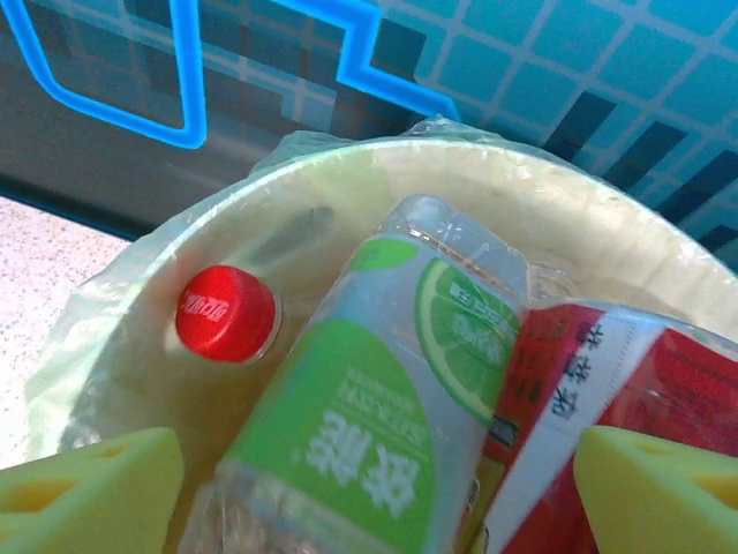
I need to know if pixel (490, 229) is closer than 50 cm to the camera. (Y/N) Y.
From where this photo was taken, how far away is the red-labelled bottle at (600, 392) (cm)? Round it. Tell me briefly. 11 cm from the camera.
Please tell me whether pixel (359, 130) or the red cap at (226, 313) is farther from the camera. Answer in a sentence. Pixel (359, 130) is deeper.
Checking: how far is pixel (143, 121) from my camera right now (cm)? Round it. Tell me briefly. Roughly 34 cm from the viewpoint.
Tell me the distance from the viewpoint to pixel (405, 91). I need it in cm. Round it. Tell me briefly. Roughly 27 cm.
At what distance from the camera does pixel (206, 20) appear (cm)? Round it. Tell me briefly. Roughly 26 cm from the viewpoint.
Measure pixel (405, 91) to the red-labelled bottle at (600, 392), straight line. I need it in cm. Round it. Tell me briefly. 21 cm
Which is farther out, pixel (390, 172) or pixel (528, 392)? Tell me briefly. pixel (390, 172)
